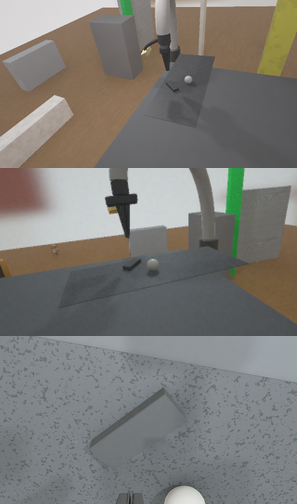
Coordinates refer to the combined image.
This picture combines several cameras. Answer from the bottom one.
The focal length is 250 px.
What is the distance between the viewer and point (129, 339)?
0.182m

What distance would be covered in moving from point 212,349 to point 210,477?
0.413ft

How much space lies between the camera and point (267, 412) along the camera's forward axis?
0.693 ft

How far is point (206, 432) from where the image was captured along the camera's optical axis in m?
0.220

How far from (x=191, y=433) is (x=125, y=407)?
0.064 meters

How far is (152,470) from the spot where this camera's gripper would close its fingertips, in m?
0.124

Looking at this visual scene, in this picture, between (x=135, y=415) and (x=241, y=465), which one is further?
(x=241, y=465)

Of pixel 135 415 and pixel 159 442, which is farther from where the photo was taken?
pixel 159 442

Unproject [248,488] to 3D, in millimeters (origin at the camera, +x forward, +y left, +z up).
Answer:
(253, -104, -71)

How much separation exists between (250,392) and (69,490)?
19.7 cm

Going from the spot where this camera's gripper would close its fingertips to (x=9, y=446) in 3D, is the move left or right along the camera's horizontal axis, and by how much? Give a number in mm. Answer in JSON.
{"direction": "left", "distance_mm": 119}

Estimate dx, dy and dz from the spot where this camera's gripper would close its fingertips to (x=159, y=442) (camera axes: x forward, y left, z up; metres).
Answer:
(0.108, -0.018, 0.019)

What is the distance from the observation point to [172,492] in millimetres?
233

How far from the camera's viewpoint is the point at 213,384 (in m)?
0.198

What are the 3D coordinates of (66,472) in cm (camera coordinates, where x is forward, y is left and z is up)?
(24.0, 8.0, -5.2)

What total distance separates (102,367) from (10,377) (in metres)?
0.074

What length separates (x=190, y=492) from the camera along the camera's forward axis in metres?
0.226

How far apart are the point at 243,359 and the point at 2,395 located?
0.641ft

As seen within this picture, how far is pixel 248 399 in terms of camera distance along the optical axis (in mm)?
206

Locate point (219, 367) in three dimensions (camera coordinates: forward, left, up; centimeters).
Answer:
(19.4, -5.6, 4.1)

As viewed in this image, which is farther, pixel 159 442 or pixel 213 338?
pixel 159 442

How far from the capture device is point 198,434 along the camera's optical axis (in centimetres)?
22.1

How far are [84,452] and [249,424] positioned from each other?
5.95 inches

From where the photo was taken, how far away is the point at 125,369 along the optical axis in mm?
192
